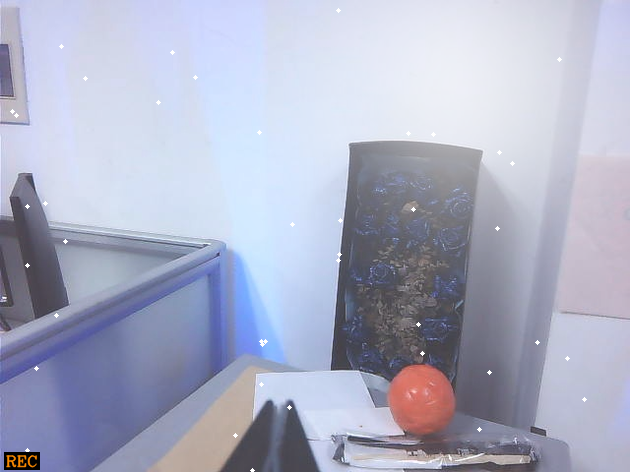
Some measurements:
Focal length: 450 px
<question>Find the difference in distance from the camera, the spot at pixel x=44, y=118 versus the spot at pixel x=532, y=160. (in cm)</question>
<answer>The spot at pixel x=44, y=118 is farther by 31.9 centimeters.</answer>
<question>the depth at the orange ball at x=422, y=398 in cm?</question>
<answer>49.5 centimeters from the camera.</answer>
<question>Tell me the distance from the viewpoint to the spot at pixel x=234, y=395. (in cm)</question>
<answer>Somewhere near 57.8 centimeters.</answer>
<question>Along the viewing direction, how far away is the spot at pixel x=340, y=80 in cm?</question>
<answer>I'd say 83.1 centimeters.</answer>
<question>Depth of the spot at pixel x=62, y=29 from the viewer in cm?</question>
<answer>100.7 centimeters.</answer>
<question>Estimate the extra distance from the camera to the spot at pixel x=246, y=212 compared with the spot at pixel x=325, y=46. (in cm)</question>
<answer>Depth difference is 13.2 centimeters.</answer>
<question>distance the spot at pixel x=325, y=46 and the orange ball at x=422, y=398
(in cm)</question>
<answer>They're about 63.0 centimeters apart.</answer>
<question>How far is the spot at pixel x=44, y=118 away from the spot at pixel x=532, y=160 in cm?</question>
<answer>It comes to 107.6 centimeters.</answer>
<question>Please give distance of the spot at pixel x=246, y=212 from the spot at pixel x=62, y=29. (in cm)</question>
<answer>Best guess: 59.2 centimeters.</answer>
